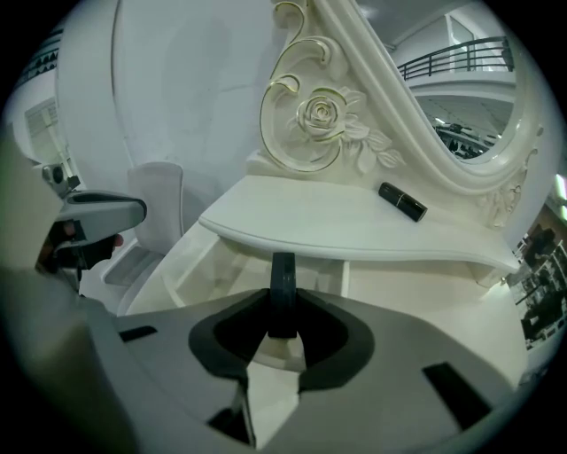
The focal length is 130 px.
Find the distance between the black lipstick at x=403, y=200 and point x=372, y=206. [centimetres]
Around 4.7 cm.
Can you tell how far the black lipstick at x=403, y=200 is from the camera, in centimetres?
The black lipstick at x=403, y=200 sits about 14.2 cm away.
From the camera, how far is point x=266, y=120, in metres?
Its depth is about 0.154 m.
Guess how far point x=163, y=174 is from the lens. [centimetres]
Maybe 28.3 cm.
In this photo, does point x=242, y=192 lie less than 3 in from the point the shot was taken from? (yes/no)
no
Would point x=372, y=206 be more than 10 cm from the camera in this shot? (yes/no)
yes
